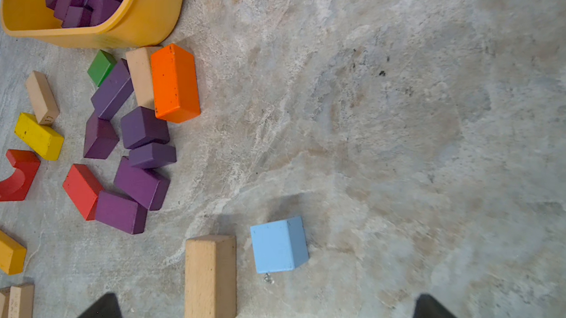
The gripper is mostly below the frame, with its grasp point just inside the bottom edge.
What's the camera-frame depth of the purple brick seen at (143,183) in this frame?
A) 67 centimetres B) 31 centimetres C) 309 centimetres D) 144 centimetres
B) 31 centimetres
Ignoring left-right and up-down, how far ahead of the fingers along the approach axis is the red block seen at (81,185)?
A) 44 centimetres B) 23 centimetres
B) 23 centimetres
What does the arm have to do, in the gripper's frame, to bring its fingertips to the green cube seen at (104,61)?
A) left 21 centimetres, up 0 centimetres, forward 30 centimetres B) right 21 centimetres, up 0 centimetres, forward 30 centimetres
A) left 21 centimetres, up 0 centimetres, forward 30 centimetres
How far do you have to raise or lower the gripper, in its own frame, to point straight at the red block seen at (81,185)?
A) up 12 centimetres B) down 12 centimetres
B) down 12 centimetres
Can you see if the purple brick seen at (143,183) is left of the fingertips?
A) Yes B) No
A) Yes
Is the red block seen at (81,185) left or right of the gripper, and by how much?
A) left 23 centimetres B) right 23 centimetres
A) left 23 centimetres
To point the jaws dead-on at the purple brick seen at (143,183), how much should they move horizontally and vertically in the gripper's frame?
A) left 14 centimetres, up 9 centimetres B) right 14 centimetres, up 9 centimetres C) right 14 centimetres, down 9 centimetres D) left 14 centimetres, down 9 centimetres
D) left 14 centimetres, down 9 centimetres
